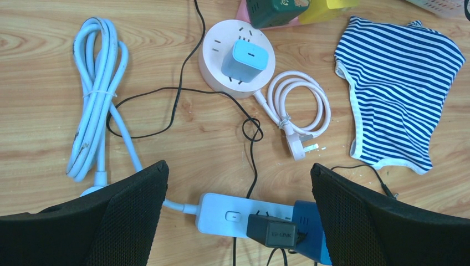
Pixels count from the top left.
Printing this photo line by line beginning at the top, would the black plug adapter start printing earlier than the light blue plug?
No
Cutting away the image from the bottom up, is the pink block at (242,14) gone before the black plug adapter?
No
